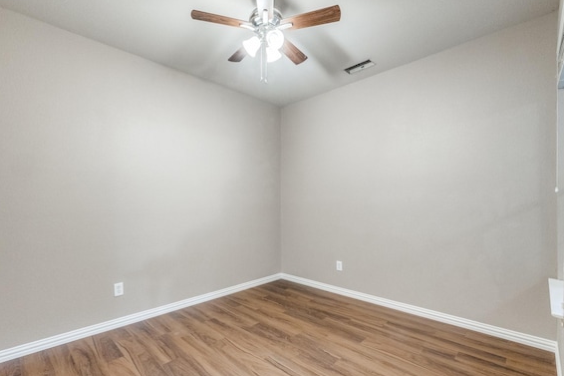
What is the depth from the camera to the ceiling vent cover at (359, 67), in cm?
285.4
